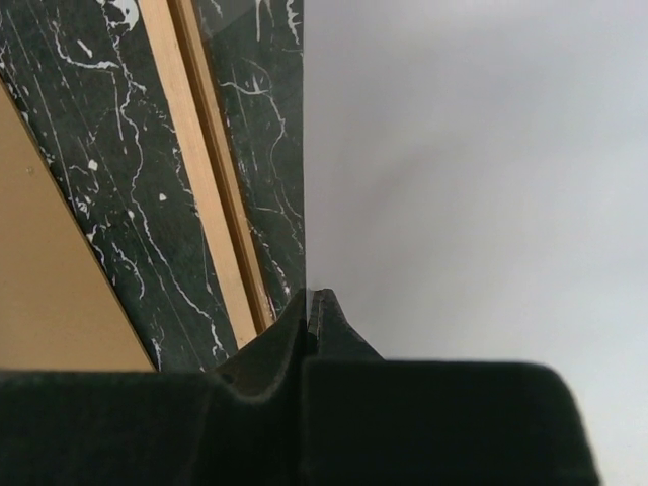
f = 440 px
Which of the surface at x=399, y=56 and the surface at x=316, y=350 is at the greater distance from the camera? surface at x=399, y=56
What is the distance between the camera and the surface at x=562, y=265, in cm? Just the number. 20.5
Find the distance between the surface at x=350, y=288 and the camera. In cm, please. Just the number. 23.8
